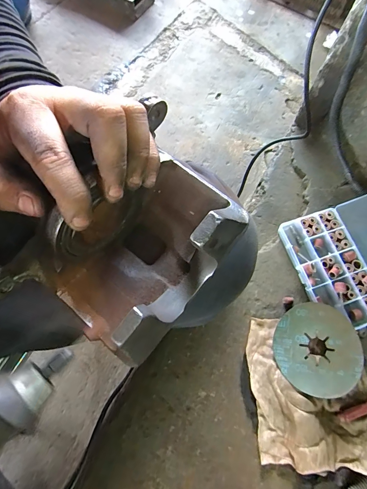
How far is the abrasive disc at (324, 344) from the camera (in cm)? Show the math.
Edges: (319, 302), (319, 399)
True size ~ 12.5 cm
Size in the image = 399 - 302 = 97 px
Focal length ~ 290 px
Distance from the camera = focal length * true size / size in the image = 290 * 12.5 / 97 = 37.4 cm
